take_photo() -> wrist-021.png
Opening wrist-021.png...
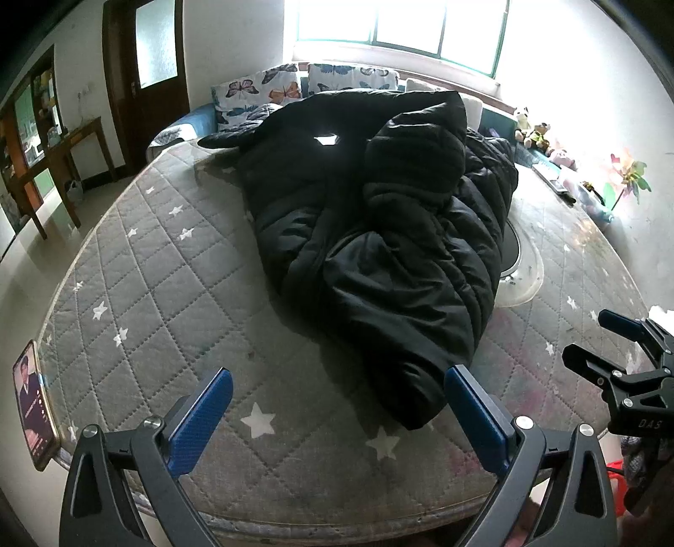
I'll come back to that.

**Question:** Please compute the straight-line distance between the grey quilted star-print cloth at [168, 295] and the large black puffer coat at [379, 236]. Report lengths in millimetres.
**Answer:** About 226 mm.

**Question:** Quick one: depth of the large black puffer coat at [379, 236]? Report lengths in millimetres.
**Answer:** About 196 mm.

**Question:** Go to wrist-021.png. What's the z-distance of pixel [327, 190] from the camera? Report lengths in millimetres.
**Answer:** About 266 mm.

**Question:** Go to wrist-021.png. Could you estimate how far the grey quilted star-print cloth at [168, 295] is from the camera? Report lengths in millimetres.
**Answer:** About 240 mm.

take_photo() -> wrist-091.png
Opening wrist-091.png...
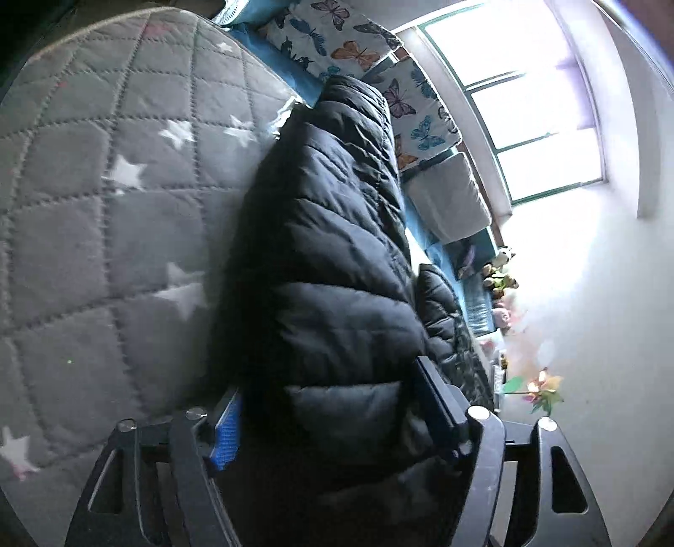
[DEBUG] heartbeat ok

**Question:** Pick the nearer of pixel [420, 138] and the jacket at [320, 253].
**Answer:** The jacket at [320, 253].

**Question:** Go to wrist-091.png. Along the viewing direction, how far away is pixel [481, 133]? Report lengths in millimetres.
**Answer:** About 1709 mm.

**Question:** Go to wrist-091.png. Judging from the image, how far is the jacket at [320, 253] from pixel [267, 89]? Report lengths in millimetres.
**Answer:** About 170 mm.

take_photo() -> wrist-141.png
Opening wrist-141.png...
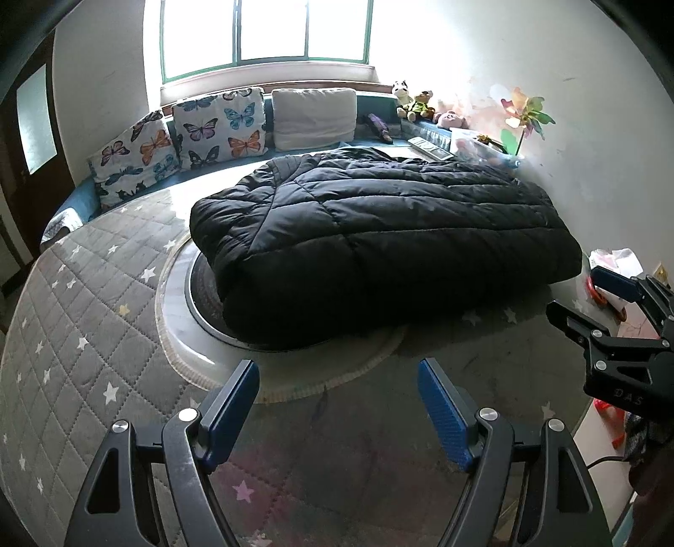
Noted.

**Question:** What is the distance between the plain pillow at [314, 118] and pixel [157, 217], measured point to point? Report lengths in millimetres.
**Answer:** About 1503 mm.

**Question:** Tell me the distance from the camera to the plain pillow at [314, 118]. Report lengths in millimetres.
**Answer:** About 1469 mm.

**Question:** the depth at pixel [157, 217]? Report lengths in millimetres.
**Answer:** About 388 mm.

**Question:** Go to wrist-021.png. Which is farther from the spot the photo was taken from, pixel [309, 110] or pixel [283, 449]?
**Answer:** Pixel [309, 110].

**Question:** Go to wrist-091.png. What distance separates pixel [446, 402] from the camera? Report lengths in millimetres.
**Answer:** About 79 mm.

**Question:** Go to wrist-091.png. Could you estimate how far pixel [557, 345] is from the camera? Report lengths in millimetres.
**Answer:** About 1326 mm.

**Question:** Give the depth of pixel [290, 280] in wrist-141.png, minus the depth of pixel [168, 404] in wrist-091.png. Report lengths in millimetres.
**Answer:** 125 mm.

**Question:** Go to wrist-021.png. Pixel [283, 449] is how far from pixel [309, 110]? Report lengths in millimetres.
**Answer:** About 384 mm.

